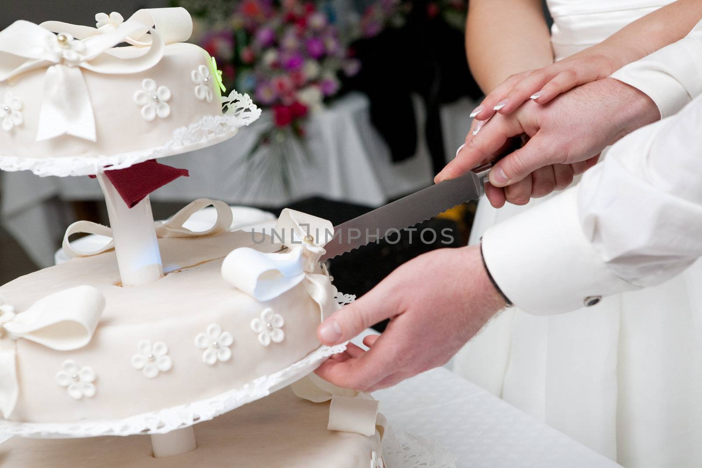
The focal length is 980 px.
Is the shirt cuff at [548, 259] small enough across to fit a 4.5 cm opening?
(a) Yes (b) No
b
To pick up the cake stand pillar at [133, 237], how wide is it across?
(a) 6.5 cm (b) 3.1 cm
b
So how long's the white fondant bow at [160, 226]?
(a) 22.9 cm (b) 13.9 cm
b
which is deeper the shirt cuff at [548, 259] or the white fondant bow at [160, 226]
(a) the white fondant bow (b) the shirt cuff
a
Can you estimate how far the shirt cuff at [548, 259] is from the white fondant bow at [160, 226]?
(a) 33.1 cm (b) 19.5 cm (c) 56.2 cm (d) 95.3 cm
a
